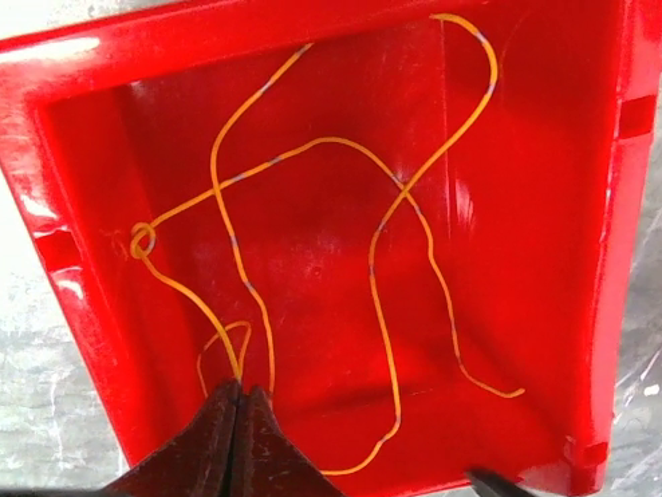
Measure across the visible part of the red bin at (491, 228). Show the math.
True size: about 12.4 cm
Opposite edges: (38, 251), (630, 251)
Size in pixels = 630 - 38 = 592 px
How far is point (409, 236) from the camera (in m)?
0.197
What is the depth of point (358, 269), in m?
0.201
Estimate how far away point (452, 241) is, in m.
0.197
